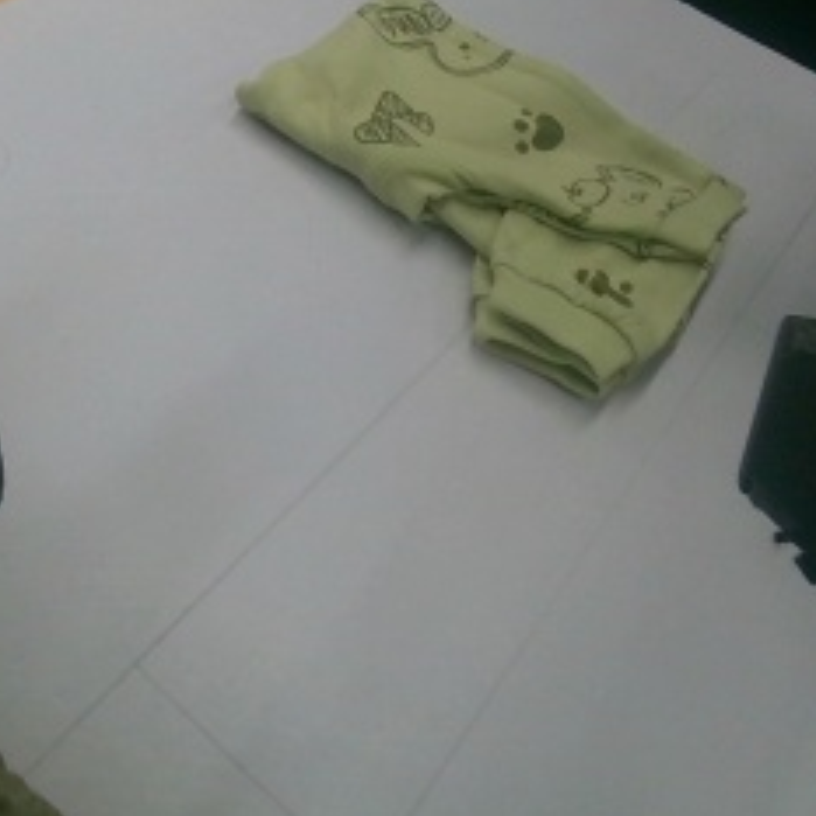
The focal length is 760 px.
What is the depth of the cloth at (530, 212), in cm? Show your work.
Physical span ≈ 21.7 cm
Opposite edges: (299, 56), (685, 317)
Apparent span = √((685 - 299)² + (317 - 56)²) = 466 px
Depth = focal length × physical span / apparent span = 760 × 21.7 / 466 = 35.4 cm
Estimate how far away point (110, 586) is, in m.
0.246
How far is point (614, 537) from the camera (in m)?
0.288
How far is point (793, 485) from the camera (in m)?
0.080
